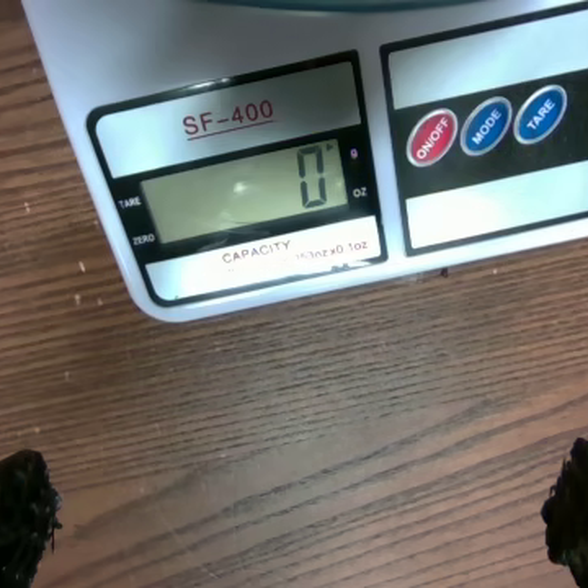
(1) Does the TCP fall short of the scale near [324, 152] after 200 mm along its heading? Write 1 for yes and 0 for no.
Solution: 0
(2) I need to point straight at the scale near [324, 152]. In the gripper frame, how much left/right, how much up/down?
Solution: right by 4 mm, up by 45 mm
